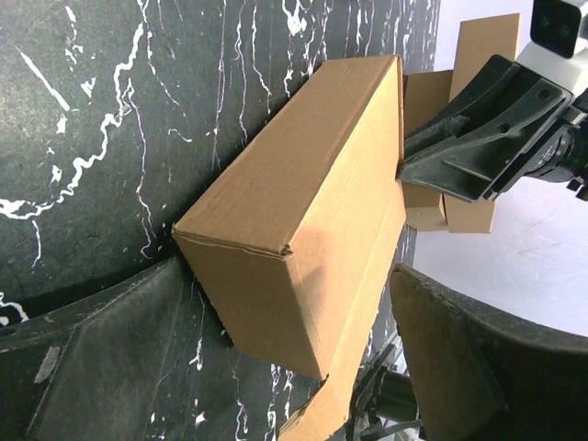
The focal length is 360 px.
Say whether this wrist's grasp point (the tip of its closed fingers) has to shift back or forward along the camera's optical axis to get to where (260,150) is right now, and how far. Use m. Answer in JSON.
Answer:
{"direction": "forward", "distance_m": 0.021}

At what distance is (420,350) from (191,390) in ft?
0.37

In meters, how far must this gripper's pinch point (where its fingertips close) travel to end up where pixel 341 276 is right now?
0.04

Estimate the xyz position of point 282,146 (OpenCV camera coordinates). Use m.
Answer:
(-0.002, -0.036, 0.170)

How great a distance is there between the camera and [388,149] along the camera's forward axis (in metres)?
0.24

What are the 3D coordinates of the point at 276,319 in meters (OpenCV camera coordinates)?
(-0.005, 0.041, 0.152)

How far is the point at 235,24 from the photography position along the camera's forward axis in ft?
0.56

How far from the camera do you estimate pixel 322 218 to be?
0.14 meters

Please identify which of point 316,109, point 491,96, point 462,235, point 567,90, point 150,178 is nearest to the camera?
point 150,178

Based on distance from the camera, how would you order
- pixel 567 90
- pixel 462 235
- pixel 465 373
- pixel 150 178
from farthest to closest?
1. pixel 462 235
2. pixel 567 90
3. pixel 150 178
4. pixel 465 373

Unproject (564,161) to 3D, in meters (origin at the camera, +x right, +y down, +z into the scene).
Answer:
(0.236, -0.053, 0.303)

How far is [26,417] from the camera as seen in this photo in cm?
6.4

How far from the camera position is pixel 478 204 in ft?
1.54

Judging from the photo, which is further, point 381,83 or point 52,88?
point 381,83

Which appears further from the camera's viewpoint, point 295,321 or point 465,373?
point 295,321

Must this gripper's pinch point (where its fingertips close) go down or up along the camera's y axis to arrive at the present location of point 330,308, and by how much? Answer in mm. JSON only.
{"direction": "down", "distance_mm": 21}

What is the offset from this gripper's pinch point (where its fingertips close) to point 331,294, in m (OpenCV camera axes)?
(0.022, 0.014, 0.016)

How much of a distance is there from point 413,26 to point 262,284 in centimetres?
49.5

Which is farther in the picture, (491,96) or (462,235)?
(462,235)

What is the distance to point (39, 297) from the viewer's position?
10.6 centimetres

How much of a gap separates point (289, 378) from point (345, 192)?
0.16 metres

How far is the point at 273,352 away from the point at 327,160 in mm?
95

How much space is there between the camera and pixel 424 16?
0.55 m

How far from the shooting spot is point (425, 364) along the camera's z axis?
0.350 ft

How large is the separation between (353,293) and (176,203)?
105 millimetres

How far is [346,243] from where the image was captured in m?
0.18

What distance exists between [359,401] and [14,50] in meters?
0.46
